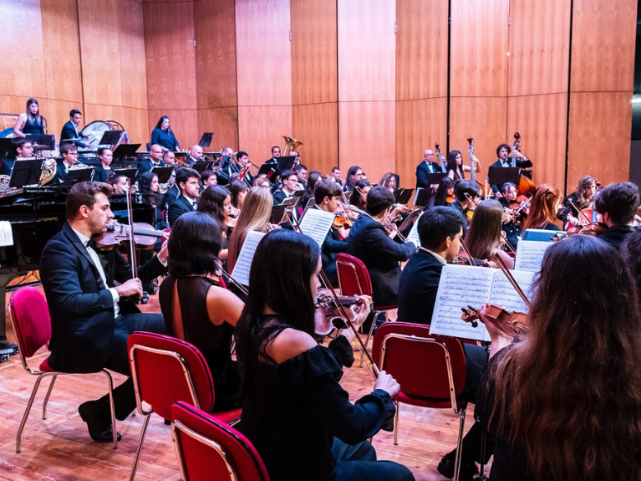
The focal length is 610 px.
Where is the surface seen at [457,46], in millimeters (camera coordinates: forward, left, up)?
(11096, -2489, 3517)

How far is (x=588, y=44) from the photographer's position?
10331 millimetres

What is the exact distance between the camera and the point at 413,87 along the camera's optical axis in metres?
11.5

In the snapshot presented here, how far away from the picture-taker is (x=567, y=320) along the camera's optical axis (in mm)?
1283

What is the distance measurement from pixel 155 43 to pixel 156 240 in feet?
29.6

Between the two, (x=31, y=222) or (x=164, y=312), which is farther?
(x=31, y=222)

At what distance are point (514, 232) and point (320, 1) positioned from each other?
799cm

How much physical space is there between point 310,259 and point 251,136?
36.6 feet

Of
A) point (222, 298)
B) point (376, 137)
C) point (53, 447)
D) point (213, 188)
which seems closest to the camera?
point (222, 298)

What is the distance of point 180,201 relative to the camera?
585 centimetres

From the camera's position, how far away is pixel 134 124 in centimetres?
1298

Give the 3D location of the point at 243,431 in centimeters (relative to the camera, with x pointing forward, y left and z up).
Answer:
(179, 22, -55)

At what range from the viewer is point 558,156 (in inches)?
422

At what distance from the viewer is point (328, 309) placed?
230 centimetres

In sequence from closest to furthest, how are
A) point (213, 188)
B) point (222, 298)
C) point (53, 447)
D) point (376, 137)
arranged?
point (222, 298)
point (53, 447)
point (213, 188)
point (376, 137)

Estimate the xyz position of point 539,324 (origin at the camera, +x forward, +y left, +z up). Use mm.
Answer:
(1326, -476, -182)

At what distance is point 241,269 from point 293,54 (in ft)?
31.1

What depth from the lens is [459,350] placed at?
2.47 metres

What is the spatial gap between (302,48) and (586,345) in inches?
456

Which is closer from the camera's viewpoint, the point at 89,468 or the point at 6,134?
the point at 89,468

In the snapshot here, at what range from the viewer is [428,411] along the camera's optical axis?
3563 millimetres

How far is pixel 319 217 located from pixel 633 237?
265 centimetres

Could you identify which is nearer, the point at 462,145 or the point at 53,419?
the point at 53,419
